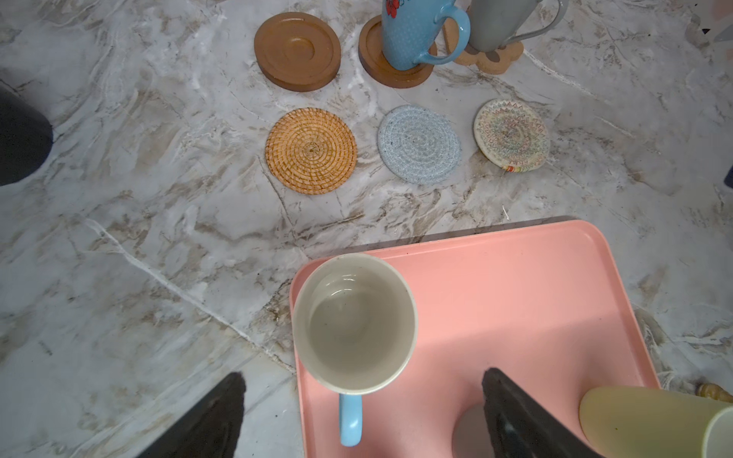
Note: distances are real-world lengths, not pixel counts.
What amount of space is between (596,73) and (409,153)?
1.137 feet

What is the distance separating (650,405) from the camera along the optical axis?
216 mm

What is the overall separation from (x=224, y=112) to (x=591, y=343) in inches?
19.60

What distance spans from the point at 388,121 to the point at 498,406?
311 mm

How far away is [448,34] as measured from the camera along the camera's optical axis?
37.4 centimetres

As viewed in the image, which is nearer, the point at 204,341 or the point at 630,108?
the point at 204,341

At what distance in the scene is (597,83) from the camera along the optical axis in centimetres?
39.5

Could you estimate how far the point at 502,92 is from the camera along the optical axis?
368mm

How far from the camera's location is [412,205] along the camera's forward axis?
310 mm

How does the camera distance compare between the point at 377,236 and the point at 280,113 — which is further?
the point at 280,113

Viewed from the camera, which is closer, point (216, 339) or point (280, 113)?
point (216, 339)

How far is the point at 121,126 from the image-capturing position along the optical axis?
28.9 centimetres

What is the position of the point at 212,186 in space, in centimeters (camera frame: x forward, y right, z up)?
(28.6, -16.6, 5.7)

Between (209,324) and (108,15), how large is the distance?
1.256 feet

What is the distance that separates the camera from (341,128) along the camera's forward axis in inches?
12.49

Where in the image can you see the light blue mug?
(353, 321)

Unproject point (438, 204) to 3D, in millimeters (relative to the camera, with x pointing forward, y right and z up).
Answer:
(314, 94, 42)

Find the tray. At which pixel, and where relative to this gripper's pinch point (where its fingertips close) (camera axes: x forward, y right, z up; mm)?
(515,297), offset (202, 179, -9)

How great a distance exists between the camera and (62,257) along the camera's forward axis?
0.252 m
